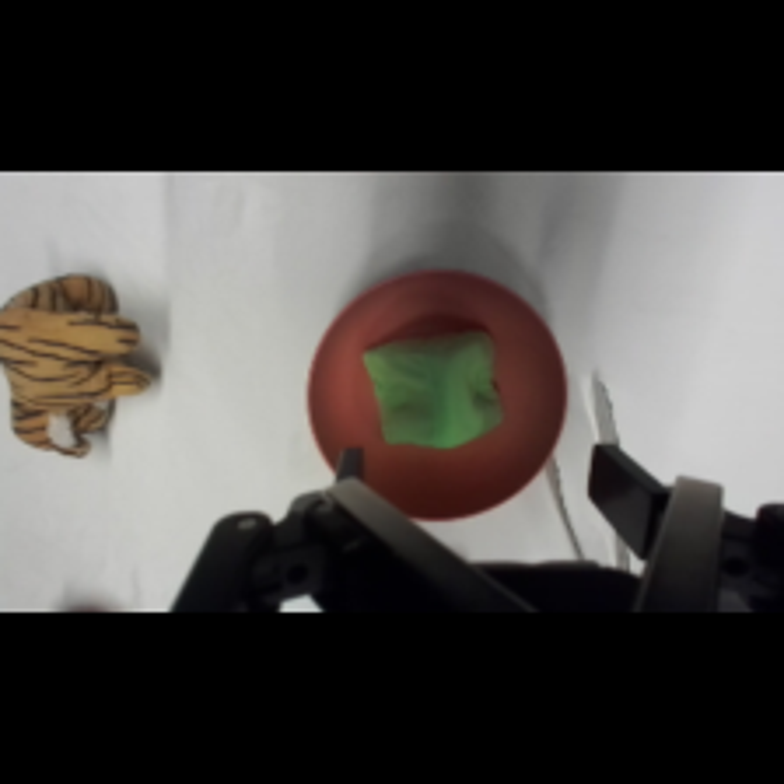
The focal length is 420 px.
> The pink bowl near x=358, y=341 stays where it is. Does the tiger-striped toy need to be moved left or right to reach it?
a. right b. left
a
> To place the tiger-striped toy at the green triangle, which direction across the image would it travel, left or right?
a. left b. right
b
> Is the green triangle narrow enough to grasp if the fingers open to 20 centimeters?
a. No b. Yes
b
